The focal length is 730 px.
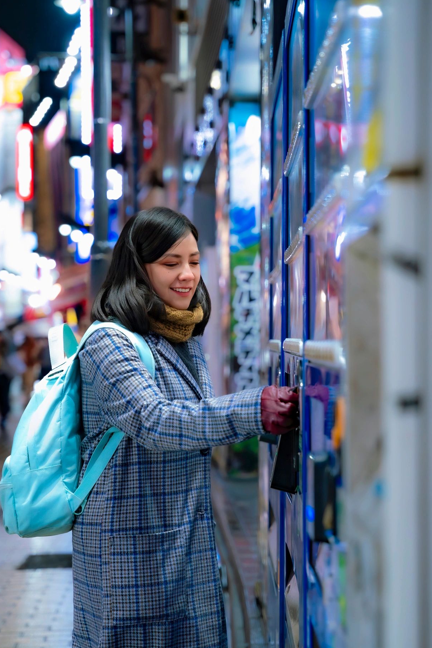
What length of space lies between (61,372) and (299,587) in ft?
3.01

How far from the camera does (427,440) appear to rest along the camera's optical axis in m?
0.91

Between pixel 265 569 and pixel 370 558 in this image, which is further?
pixel 265 569

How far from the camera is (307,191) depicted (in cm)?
167

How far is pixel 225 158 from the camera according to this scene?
9246 mm

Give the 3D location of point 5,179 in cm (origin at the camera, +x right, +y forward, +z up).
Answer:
(-673, 2319, 461)

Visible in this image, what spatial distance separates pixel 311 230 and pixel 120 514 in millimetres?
981

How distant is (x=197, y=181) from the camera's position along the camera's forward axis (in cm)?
1288

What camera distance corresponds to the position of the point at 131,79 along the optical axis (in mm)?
14162

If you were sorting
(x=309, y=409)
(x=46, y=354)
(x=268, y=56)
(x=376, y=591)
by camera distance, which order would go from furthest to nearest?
(x=46, y=354), (x=268, y=56), (x=309, y=409), (x=376, y=591)

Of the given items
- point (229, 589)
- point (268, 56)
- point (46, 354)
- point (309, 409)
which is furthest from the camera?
point (46, 354)

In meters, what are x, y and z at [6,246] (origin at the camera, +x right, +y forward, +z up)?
(-8.20, 28.46, 3.04)

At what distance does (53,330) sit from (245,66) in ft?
21.7

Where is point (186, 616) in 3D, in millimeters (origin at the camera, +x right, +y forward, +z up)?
(-85, 2086, -838)

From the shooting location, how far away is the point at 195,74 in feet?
43.3

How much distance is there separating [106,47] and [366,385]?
5977mm

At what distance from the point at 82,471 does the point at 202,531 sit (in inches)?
15.7

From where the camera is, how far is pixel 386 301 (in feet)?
2.98

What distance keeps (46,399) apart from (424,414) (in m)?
1.47

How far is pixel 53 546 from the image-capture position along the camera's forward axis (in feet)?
20.1

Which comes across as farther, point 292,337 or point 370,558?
point 292,337

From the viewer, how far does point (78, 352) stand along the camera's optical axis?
2.09m
